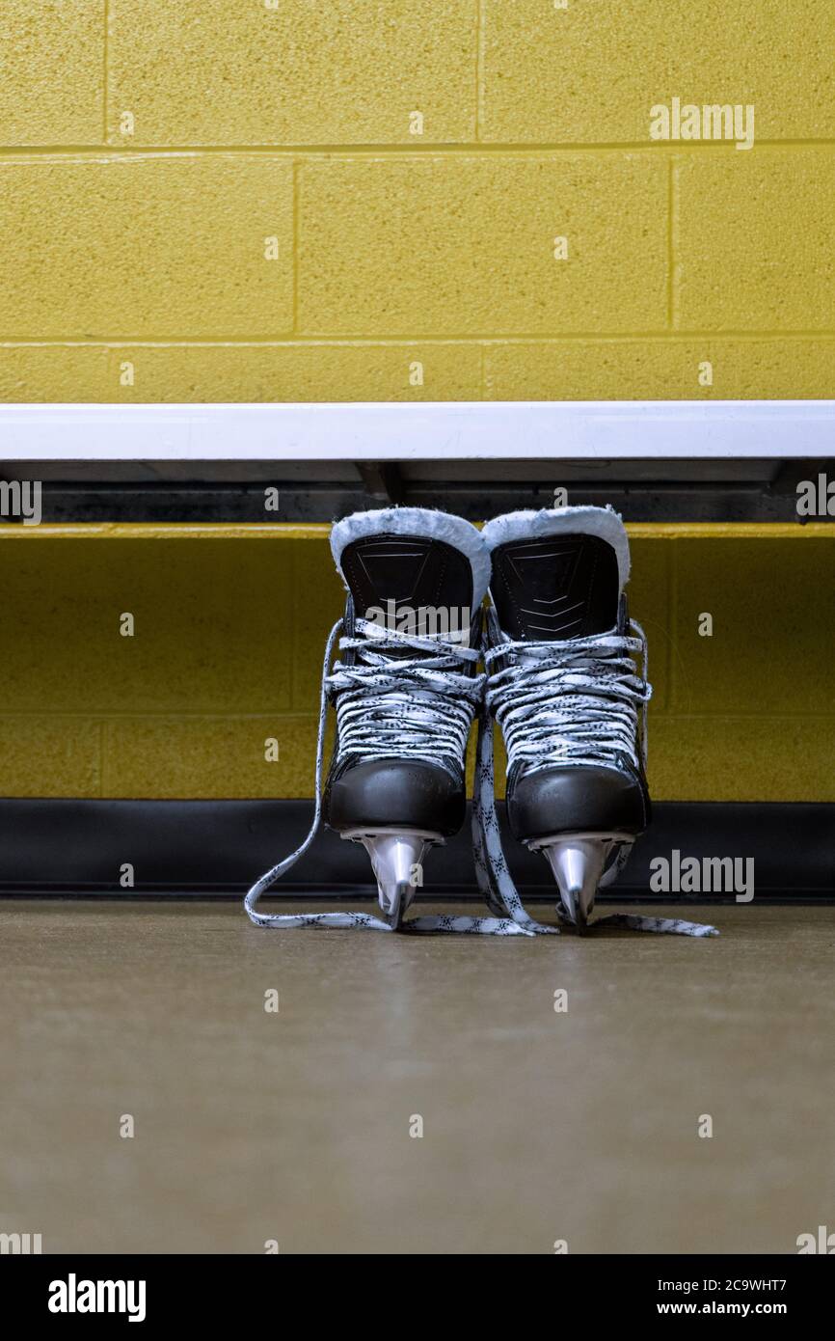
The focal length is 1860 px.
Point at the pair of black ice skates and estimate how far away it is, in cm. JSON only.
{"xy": [483, 676], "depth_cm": 150.1}
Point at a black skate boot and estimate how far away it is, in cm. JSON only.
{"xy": [567, 692], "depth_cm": 145.6}
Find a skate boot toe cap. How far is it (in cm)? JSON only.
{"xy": [577, 802], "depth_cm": 136.0}
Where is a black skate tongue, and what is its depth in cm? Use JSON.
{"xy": [409, 585], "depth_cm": 148.5}
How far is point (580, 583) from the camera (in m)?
1.477
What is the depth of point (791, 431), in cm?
154.4
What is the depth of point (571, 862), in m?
1.376
